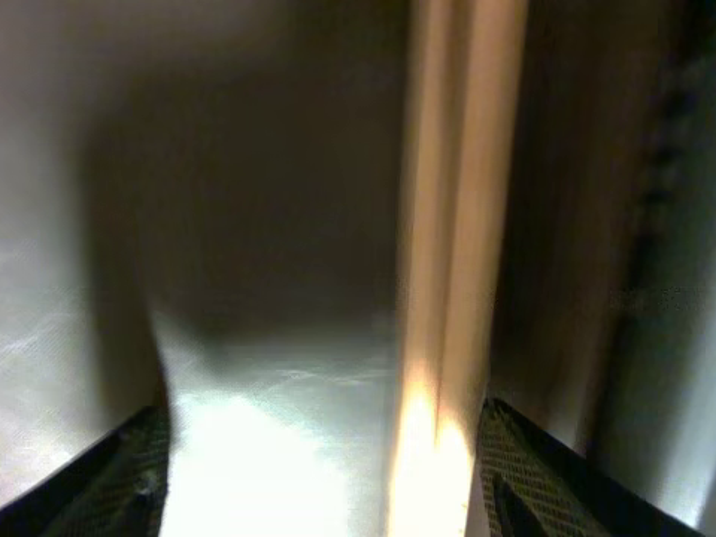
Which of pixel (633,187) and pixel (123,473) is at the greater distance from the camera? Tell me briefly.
Pixel (633,187), I'd say.
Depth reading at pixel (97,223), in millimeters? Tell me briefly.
That's 82 millimeters.
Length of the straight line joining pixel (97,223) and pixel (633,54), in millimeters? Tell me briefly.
It comes to 96 millimeters.
